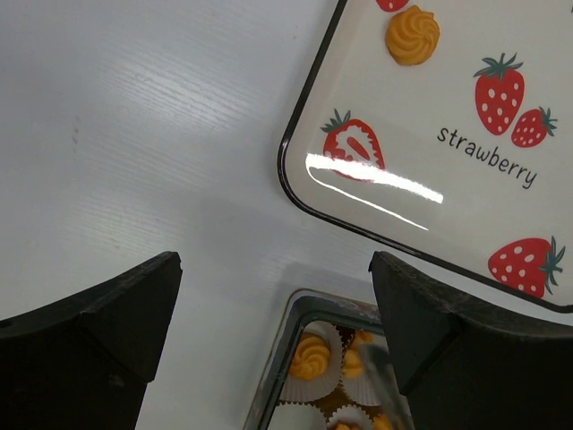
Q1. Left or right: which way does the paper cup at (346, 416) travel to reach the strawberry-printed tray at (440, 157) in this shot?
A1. right

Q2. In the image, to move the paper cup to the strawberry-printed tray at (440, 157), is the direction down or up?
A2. up

